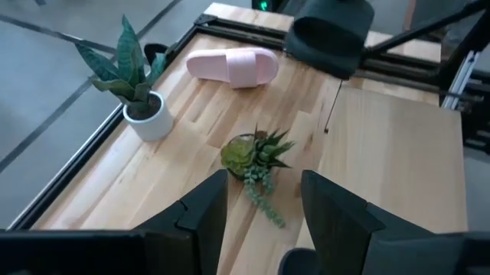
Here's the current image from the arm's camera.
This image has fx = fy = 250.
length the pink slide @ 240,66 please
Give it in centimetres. Estimated 24.9 centimetres.
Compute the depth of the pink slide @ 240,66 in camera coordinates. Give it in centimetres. Roughly 60.9 centimetres.
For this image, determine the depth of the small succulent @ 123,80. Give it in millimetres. Looks like 441 millimetres.
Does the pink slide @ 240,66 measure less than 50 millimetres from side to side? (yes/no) no
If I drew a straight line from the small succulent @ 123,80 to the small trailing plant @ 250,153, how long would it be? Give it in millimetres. It comes to 266 millimetres.
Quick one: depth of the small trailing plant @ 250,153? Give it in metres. Roughly 0.478 metres.
